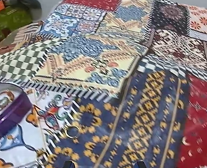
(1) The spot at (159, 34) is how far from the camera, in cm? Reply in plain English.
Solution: From the viewpoint of this photo, the spot at (159, 34) is 53.5 centimeters away.
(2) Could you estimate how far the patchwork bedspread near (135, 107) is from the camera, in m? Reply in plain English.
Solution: The z-distance from the camera to the patchwork bedspread near (135, 107) is 0.218 meters.
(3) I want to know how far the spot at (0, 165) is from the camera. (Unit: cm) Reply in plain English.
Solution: Along the camera's viewing axis, the spot at (0, 165) is 17.6 centimeters out.
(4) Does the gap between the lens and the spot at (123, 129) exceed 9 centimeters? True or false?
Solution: True.
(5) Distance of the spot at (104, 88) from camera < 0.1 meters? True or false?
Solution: False.
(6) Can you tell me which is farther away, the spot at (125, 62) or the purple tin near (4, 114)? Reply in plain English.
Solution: Of the spot at (125, 62) and the purple tin near (4, 114), the one sitting further away is the spot at (125, 62).
